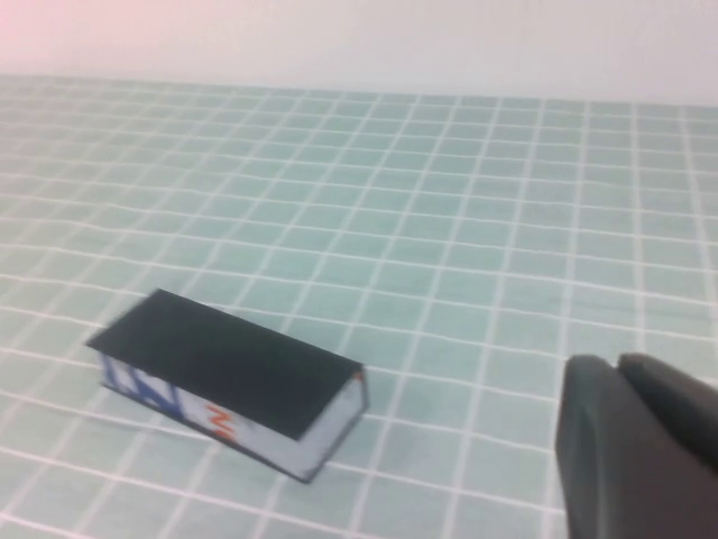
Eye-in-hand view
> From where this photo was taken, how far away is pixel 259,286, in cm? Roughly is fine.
approx. 52 centimeters
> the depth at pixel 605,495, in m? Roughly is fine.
approx. 0.08 meters
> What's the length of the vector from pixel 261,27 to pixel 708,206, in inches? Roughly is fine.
approx. 21 inches
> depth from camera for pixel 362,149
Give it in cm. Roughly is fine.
approx. 70 centimeters
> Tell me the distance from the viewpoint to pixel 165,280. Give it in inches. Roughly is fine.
approx. 21 inches
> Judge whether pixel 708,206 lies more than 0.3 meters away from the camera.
yes
